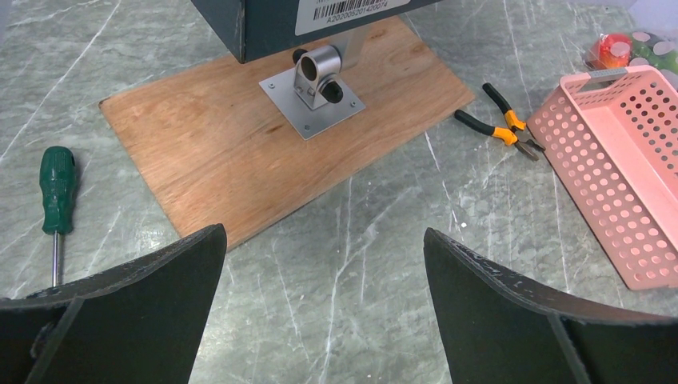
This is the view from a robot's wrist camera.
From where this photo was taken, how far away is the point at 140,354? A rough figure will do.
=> 9 centimetres
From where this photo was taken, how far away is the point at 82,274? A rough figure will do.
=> 32 centimetres
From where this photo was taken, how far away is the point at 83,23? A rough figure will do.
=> 43 centimetres
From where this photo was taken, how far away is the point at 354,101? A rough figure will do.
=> 45 centimetres
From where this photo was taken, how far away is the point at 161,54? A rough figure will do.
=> 44 centimetres
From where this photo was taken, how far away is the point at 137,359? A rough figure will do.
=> 8 centimetres
